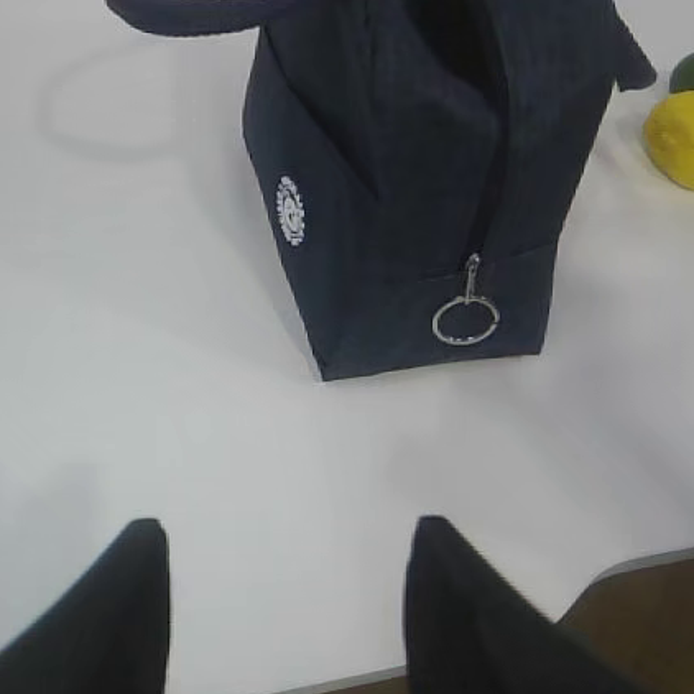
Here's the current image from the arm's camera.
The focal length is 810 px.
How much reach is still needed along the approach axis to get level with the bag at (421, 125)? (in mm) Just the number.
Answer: 217
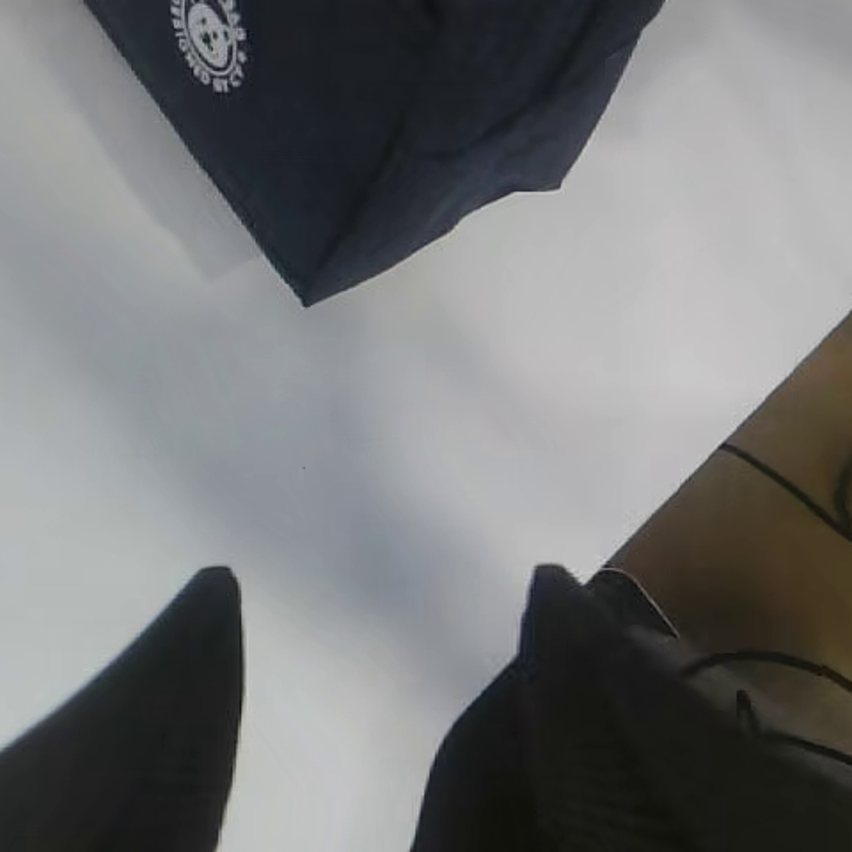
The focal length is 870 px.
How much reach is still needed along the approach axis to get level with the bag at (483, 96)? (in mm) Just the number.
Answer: 152
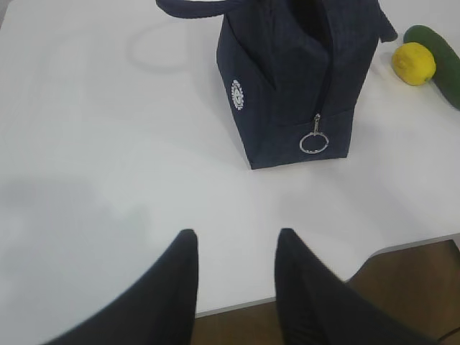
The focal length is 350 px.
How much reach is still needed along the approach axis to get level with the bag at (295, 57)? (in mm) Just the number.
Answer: 216
